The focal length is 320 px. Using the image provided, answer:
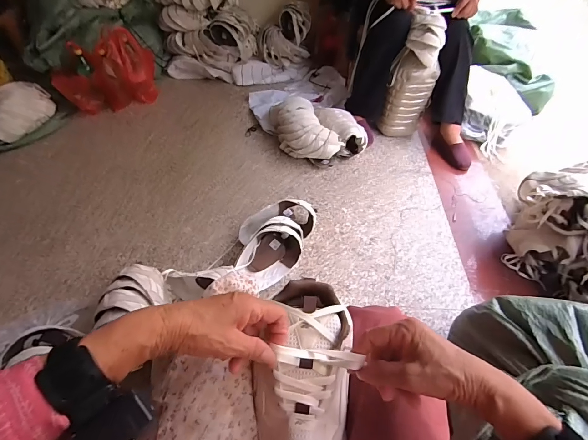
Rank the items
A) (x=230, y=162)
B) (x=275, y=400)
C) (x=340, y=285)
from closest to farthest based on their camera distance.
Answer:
(x=275, y=400)
(x=340, y=285)
(x=230, y=162)

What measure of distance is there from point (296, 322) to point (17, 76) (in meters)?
1.831

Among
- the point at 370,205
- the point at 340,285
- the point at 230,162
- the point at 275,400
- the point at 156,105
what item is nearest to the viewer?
the point at 275,400

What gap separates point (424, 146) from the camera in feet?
4.450

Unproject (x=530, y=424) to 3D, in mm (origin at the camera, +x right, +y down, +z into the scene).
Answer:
(187, 162, 254)

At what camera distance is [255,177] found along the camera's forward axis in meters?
1.214

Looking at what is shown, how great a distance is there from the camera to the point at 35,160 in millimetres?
1184

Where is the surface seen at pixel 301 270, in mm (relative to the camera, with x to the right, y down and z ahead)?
(21, 151, 957)

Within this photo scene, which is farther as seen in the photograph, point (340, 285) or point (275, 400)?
point (340, 285)

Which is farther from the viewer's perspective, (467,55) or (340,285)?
(467,55)

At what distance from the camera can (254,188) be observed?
1.176 metres

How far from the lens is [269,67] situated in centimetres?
168.2

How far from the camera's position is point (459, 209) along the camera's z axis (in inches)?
45.10

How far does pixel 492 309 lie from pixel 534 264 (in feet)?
1.328

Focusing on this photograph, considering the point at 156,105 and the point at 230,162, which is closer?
the point at 230,162

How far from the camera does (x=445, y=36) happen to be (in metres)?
1.114

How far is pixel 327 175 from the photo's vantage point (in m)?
1.227

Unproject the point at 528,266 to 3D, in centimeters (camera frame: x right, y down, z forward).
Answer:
(69.7, 13.8, 95.4)

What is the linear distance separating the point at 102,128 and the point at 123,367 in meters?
1.353

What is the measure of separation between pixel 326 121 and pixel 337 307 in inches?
39.64

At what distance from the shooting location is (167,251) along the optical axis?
39.18 inches

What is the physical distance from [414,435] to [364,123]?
3.904 ft

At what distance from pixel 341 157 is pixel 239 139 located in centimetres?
43.6
